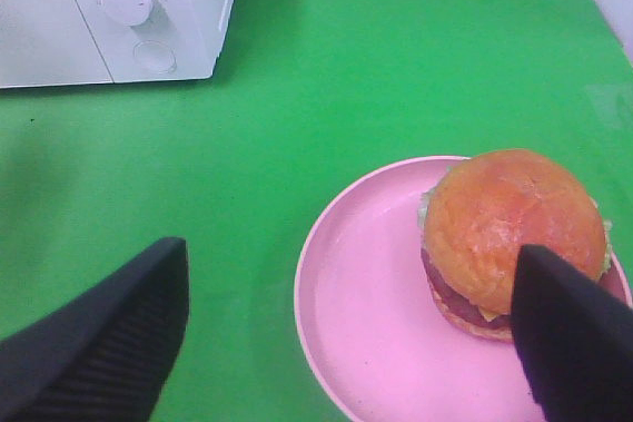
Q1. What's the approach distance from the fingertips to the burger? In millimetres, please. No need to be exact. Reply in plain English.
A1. 153 mm from the fingertips.

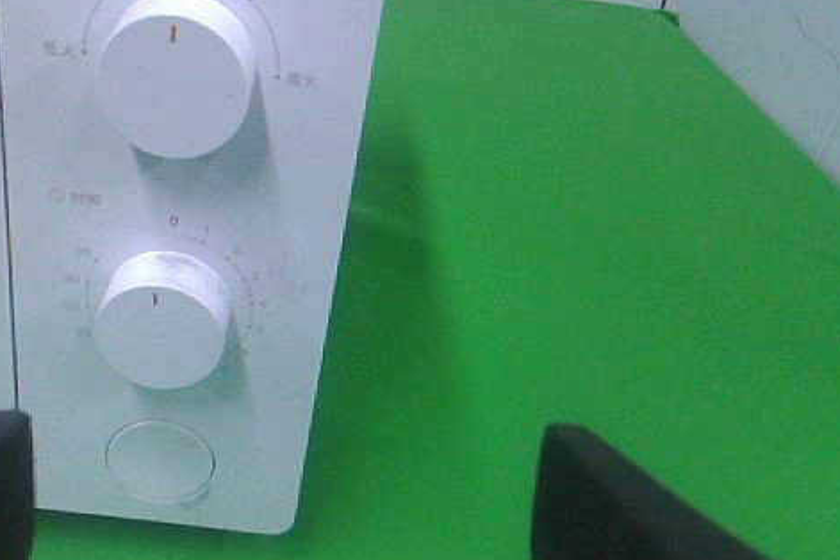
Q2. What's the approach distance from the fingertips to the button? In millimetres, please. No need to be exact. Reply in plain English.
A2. 142 mm from the fingertips.

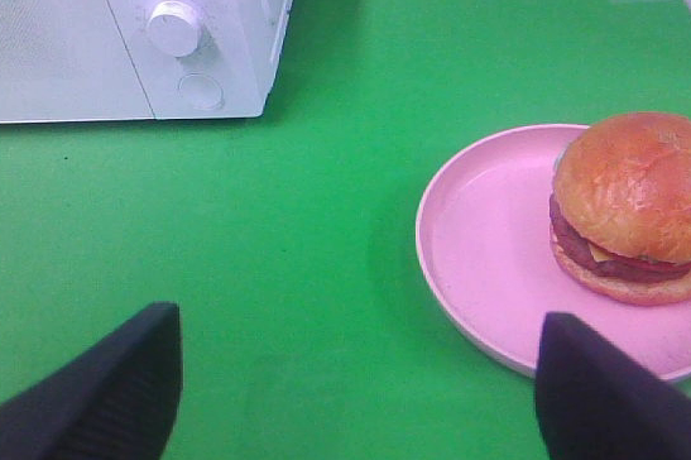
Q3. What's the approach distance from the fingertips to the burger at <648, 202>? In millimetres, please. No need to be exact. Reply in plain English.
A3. 199 mm from the fingertips.

